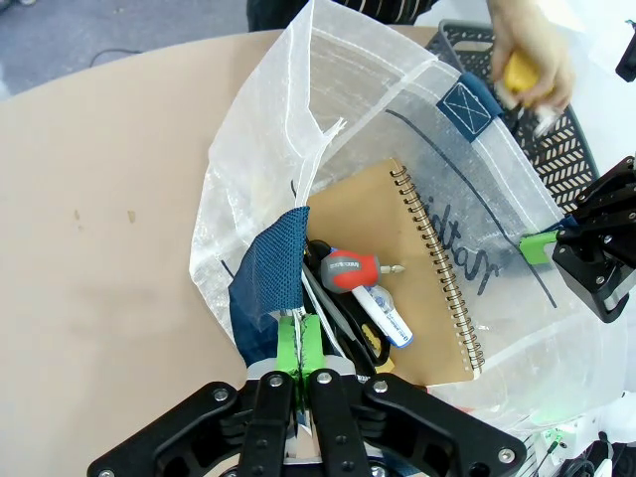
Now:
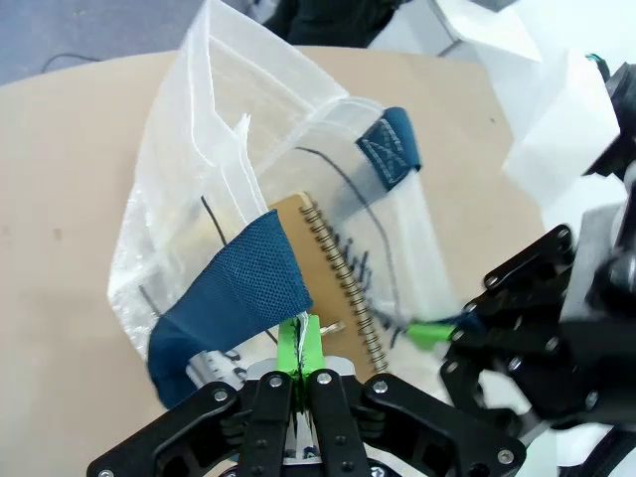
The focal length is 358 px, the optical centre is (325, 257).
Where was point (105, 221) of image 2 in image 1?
[181, 200]
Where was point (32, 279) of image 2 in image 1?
[107, 260]
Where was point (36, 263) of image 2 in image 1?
[111, 245]
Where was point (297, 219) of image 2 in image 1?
[389, 182]
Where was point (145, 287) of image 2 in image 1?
[226, 262]
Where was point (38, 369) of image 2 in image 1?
[114, 348]
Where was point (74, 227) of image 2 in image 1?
[149, 207]
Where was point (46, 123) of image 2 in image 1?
[111, 109]
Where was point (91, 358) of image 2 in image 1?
[171, 334]
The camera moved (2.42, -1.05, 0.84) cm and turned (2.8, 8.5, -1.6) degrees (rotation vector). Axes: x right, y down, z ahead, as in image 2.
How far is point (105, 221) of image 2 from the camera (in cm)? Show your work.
Match in image 1: (181, 200)
Lens distortion: too large to triangulate
Estimated depth ~ 30.5 cm
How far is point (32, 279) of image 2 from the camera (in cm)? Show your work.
Match in image 1: (107, 260)
Lens distortion: too large to triangulate
Estimated depth ~ 26.0 cm
